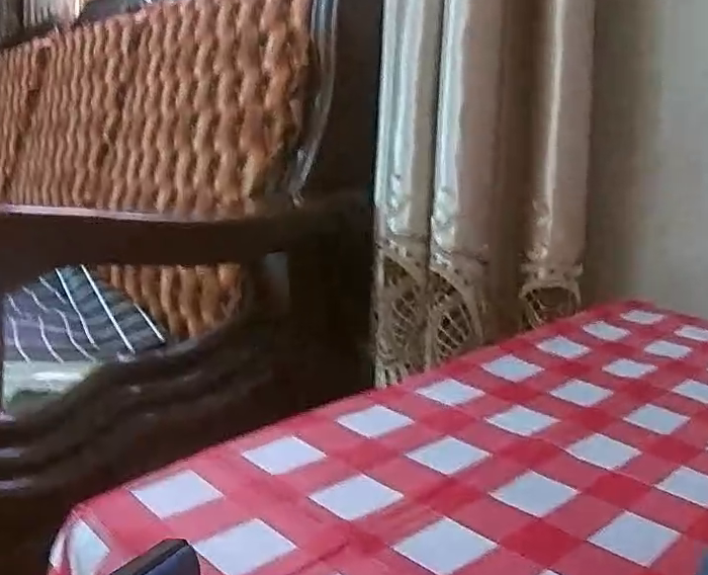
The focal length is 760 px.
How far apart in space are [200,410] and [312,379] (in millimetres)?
135

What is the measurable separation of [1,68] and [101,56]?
65.1cm

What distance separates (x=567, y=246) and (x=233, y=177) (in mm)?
388

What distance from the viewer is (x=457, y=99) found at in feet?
2.145

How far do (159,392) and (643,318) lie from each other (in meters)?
0.461

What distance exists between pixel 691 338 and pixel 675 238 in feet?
0.471

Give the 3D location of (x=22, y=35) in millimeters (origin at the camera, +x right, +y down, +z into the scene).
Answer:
(-846, -643, 1714)

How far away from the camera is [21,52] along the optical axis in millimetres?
1613

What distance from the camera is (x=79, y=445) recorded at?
2.123ft

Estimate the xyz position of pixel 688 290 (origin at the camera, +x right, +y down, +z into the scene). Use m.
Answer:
(0.314, -0.002, 0.667)

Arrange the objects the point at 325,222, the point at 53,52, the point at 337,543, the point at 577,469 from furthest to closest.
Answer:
the point at 53,52 → the point at 325,222 → the point at 577,469 → the point at 337,543

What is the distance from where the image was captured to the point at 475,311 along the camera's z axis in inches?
26.99

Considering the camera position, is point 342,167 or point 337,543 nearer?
point 337,543

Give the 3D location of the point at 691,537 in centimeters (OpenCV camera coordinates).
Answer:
(14.7, 10.8, 29.5)

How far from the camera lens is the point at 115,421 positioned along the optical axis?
69.0cm

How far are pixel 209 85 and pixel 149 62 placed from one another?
0.219 metres

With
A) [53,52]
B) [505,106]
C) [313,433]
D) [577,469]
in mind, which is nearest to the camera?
[577,469]

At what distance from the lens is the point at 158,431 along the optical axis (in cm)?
69.7

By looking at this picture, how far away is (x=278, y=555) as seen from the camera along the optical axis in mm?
290

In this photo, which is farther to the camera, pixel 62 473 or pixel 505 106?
pixel 505 106

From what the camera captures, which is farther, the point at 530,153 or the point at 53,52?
the point at 53,52

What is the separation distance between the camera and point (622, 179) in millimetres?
707

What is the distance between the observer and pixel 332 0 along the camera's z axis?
78.5 centimetres
